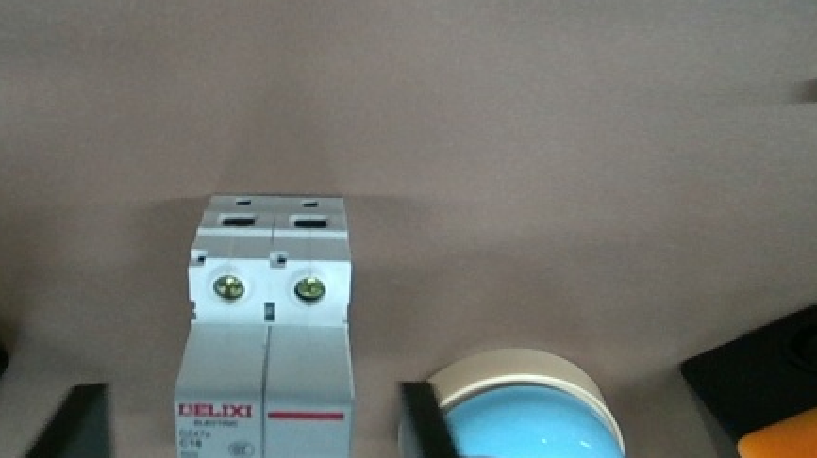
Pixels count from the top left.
> If the blue-domed button near [523, 426] were nudged slightly to the left from the camera's view, would the blue-domed button near [523, 426] and the circuit breaker end up further apart or closer together?
Closer together.
> With zero at the image's left edge, would a horizontal ruler reading at the blue-domed button near [523, 426] exceed one at the circuit breaker?
Yes.
